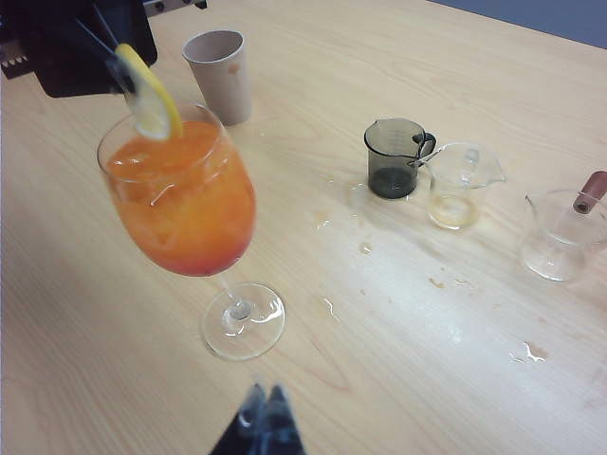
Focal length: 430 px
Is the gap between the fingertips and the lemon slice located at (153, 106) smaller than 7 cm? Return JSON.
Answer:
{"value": false}
